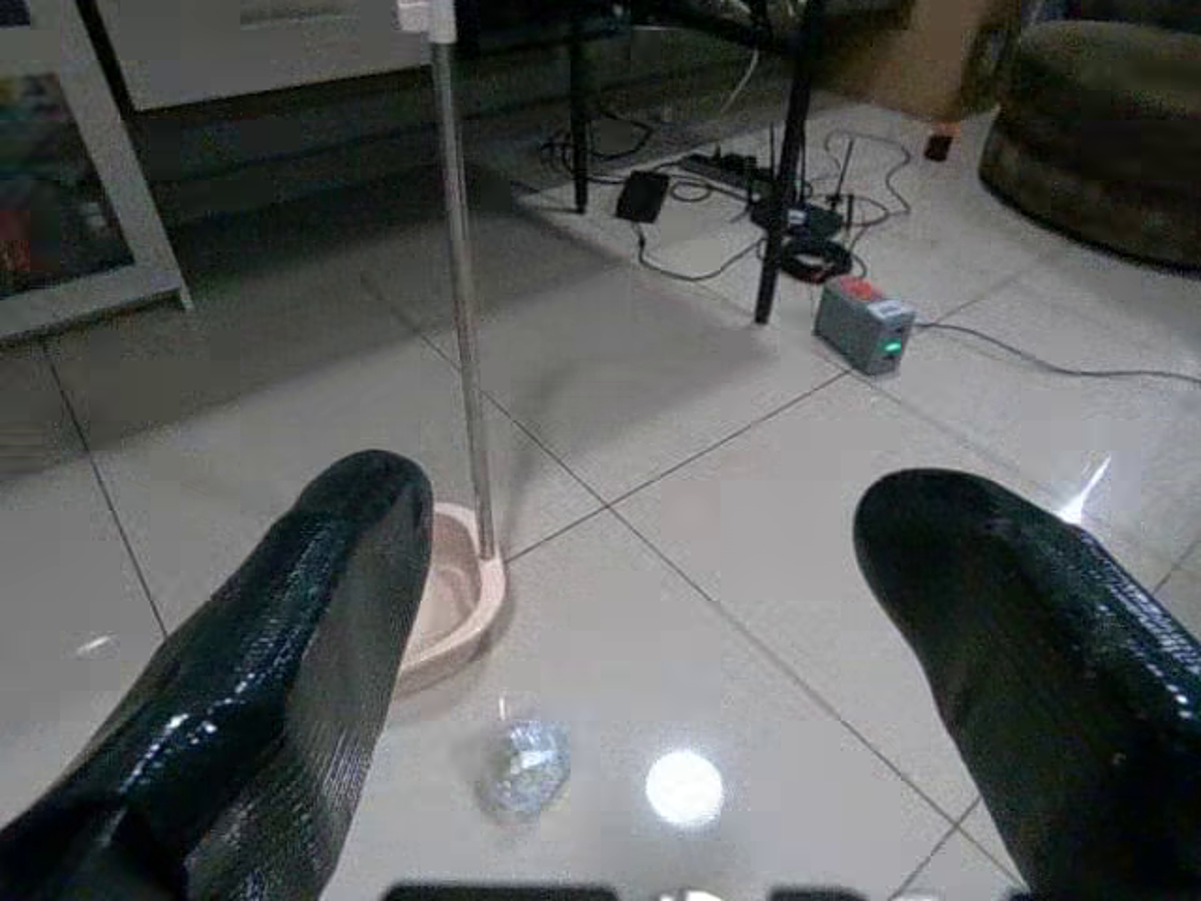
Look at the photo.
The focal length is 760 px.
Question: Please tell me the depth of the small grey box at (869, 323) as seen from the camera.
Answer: 119.8 cm

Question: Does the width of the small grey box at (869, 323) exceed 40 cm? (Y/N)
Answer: N

